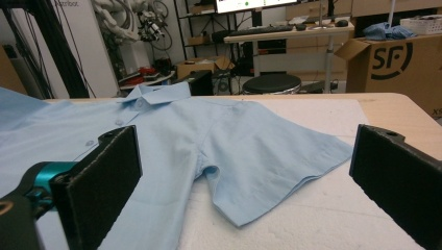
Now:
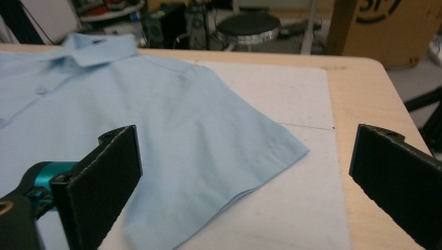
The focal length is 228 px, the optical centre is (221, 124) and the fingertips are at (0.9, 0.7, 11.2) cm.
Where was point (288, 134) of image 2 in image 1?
[337, 140]
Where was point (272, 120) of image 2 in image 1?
[320, 132]
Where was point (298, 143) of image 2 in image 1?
[347, 145]
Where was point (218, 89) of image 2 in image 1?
[267, 115]
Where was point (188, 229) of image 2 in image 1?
[267, 204]
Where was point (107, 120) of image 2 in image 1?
[179, 137]
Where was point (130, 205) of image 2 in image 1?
[215, 190]
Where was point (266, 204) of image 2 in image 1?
[330, 188]
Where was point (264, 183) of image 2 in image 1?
[325, 173]
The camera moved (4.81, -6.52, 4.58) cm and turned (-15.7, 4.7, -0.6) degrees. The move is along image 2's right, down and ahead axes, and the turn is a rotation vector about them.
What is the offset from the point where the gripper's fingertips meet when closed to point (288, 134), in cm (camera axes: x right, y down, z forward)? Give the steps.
Same point in image 1: (337, 140)
Lens distortion: small
Without the rotation = (337, 140) rotated by (15.7, -4.7, 0.6) degrees = (316, 79)
Parallax in y = 79 - 134 = -55 px
Pixels from centre = 79 - 124 = -45 px
Depth = (focal length × move down - pixels from centre × move ahead) / parallax = (228 × (-6.52) - (-45) × 4.58) / (-55) = (-1486.56 - (-206.1)) / (-55) = -1280.46 / (-55) = 23.3 cm
Right of the camera = (x - centre x) × depth / focal length = (288 - 221) × 23.3 / 228 = 6.8 cm
Down from the camera = (y - centre y) × depth / focal length = (134 - 124) × 23.3 / 228 = 1.0 cm
Offset = (right, down, depth) - fingertips = (6.8, 1.0, 23.3) - (0.9, 0.7, 11.2) = (5.9, 0.3, 12.1) cm
Would closing now pinch that exact spot? no
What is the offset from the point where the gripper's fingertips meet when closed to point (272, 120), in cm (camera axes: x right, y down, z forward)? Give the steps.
Same point in image 1: (320, 132)
Lens distortion: small
Without the rotation = (320, 132) rotated by (15.7, -4.7, 0.6) degrees = (301, 70)
Parallax in y = 70 - 120 = -50 px
Pixels from centre = 70 - 124 = -54 px
Depth = (focal length × move down - pixels from centre × move ahead) / parallax = (228 × (-6.52) - (-54) × 4.58) / (-50) = (-1486.56 - (-247.32)) / (-50) = -1239.24 / (-50) = 24.8 cm
Right of the camera = (x - centre x) × depth / focal length = (272 - 221) × 24.8 / 228 = 5.5 cm
Down from the camera = (y - centre y) × depth / focal length = (120 - 124) × 24.8 / 228 = -0.4 cm
Offset = (right, down, depth) - fingertips = (5.5, -0.4, 24.8) - (0.9, 0.7, 11.2) = (4.6, -1.1, 13.6) cm
Would closing now pinch that exact spot? no
